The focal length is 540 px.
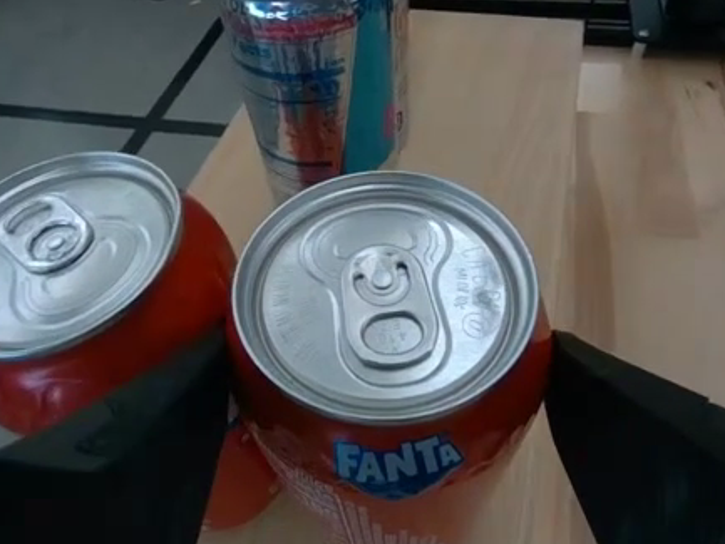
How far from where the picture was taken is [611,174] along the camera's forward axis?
18.13 inches

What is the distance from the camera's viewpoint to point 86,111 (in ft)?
6.432

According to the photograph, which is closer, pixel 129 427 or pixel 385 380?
pixel 129 427

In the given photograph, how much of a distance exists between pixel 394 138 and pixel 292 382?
0.128 m

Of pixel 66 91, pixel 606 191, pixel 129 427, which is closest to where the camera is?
pixel 129 427

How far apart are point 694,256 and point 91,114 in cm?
205.3

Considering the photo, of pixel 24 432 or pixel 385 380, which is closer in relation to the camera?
pixel 385 380

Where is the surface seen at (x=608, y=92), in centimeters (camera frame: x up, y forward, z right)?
(17.2, 52.1, 23.6)

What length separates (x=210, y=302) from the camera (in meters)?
0.122

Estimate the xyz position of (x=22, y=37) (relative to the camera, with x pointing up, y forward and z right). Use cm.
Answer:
(102.1, 230.1, -148.1)

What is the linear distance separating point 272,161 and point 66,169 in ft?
0.265

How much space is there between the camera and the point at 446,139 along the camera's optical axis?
0.289m

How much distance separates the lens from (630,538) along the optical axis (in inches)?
3.11

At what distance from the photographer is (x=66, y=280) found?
4.49 inches

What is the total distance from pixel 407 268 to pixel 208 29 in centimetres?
243.5

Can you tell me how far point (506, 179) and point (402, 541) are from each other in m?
0.198

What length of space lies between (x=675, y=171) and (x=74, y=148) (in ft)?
6.254

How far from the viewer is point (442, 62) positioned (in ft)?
1.080

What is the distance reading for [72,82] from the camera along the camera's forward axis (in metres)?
2.069

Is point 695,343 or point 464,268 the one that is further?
point 695,343

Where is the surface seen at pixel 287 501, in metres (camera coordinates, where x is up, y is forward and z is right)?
(-0.081, 0.189, -0.026)

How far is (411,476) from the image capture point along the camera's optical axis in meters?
0.088

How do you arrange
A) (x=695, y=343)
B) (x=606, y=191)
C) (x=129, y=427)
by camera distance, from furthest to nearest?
(x=606, y=191) > (x=695, y=343) > (x=129, y=427)
